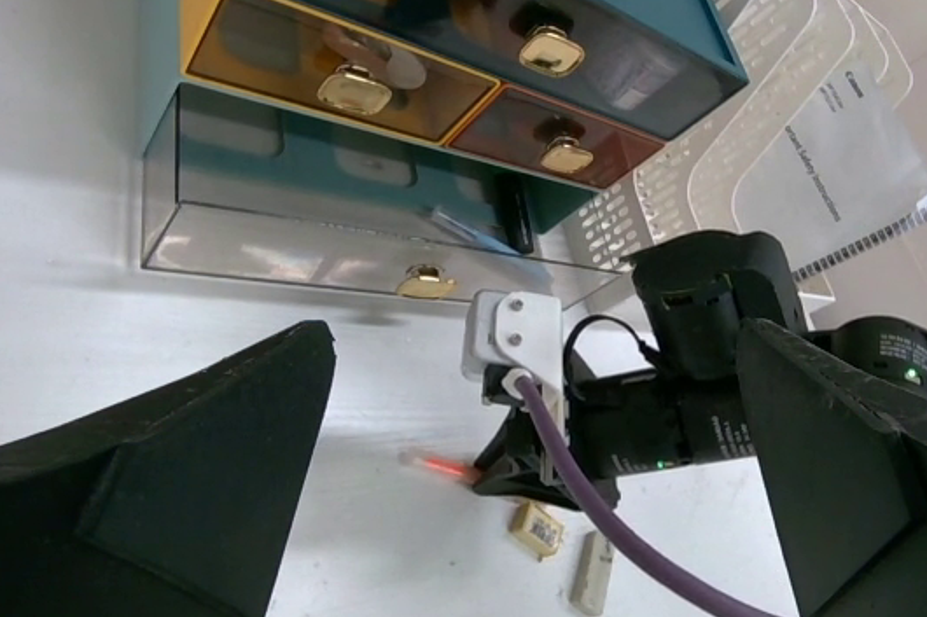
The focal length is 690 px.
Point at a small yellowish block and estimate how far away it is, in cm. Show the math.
Pixel: (536, 528)
Edges: (514, 511), (558, 548)
Size in pixels = sqrt((558 - 514)^2 + (548 - 511)^2) = 57 px
Real size: about 3.9 cm
Depth = focal length * real size / size in pixels = 690 * 3.9 / 57 = 47.2 cm
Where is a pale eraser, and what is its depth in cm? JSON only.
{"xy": [592, 572], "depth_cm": 47.5}
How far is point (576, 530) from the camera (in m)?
0.50
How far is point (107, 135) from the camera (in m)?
0.40
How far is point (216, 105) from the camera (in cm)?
45.7
